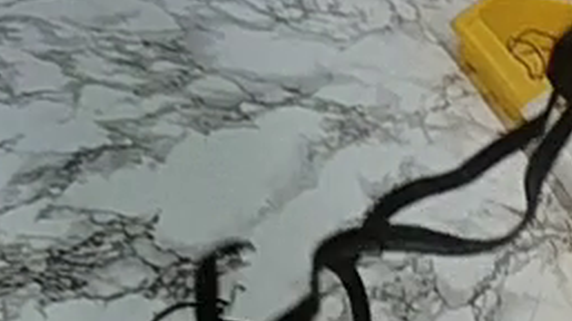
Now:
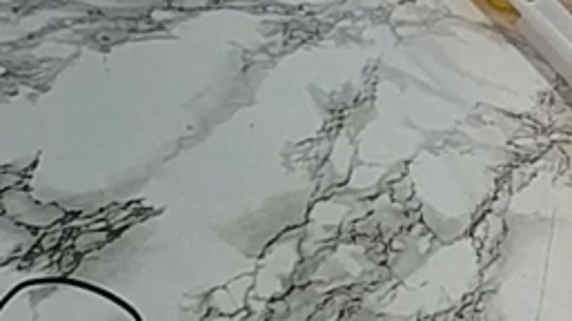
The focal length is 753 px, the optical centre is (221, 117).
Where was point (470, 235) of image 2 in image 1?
[472, 304]
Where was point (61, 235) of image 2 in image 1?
[176, 274]
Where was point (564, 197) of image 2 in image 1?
[549, 281]
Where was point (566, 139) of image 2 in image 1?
[557, 234]
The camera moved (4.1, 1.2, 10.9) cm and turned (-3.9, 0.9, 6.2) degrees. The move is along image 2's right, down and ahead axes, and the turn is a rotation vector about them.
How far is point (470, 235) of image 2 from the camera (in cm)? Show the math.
Match in image 1: (472, 304)
Lens distortion: too large to triangulate
Depth: about 37.1 cm
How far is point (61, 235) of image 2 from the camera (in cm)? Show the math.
Match in image 1: (176, 274)
Lens distortion: small
Corrected for the turn = (176, 274) rotated by (3.9, -0.9, -6.2) degrees = (179, 226)
Disparity in x = 179 - 61 = 118 px
Pixels from centre = 179 - 221 = -42 px
Depth = (focal length * move right - pixels from centre * move ahead) / disparity = (753 * 4.1 - (-42) * 10.9) / 118 = (3087.3 - (-457.8)) / 118 = 3545.1 / 118 = 30.0 cm
